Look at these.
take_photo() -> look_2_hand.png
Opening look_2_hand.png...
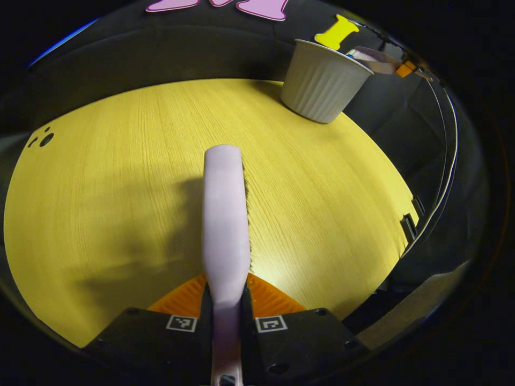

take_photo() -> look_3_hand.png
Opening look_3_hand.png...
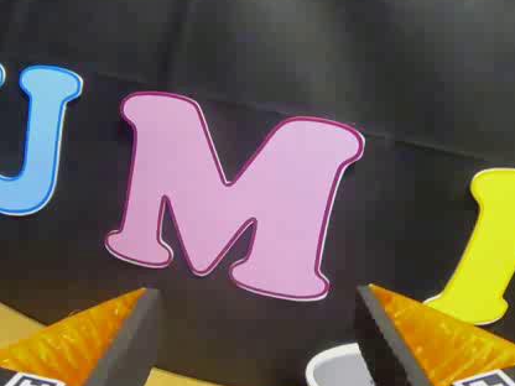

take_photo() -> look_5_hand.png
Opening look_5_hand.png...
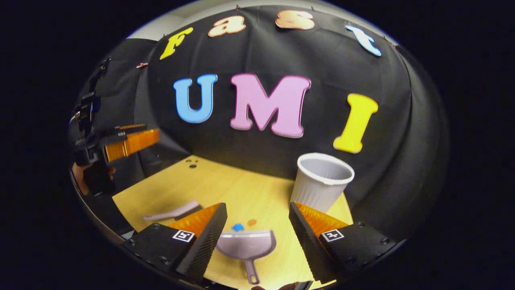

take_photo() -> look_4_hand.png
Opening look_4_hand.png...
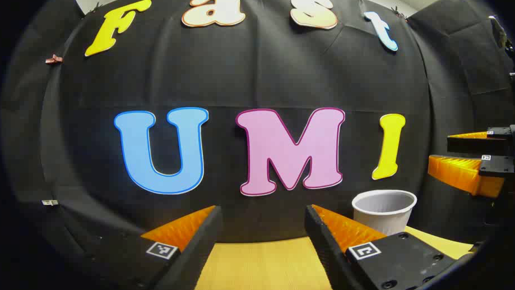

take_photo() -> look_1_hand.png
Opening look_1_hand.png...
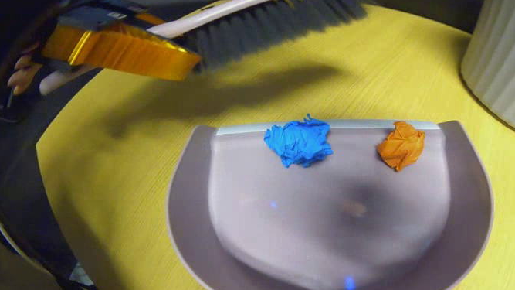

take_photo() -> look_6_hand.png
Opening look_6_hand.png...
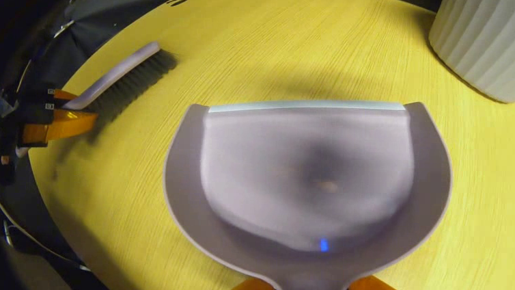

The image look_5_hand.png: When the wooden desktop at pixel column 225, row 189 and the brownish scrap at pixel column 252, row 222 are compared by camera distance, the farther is the wooden desktop.
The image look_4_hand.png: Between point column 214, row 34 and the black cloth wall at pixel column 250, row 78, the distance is 20 cm.
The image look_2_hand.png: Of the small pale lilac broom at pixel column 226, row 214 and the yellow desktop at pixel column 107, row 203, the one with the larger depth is the yellow desktop.
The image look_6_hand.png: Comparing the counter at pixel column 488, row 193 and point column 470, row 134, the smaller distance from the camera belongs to the counter at pixel column 488, row 193.
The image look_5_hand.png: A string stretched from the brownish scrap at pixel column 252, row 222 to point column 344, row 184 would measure 36 cm.
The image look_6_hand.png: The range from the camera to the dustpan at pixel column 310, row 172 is 16 cm.
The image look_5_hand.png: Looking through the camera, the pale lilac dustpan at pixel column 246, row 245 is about 31 cm away.
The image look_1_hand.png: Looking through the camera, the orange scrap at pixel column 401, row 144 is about 16 cm away.
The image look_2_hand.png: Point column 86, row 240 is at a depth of 12 cm.
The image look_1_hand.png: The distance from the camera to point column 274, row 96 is 30 cm.
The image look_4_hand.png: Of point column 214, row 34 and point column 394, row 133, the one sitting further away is point column 394, row 133.
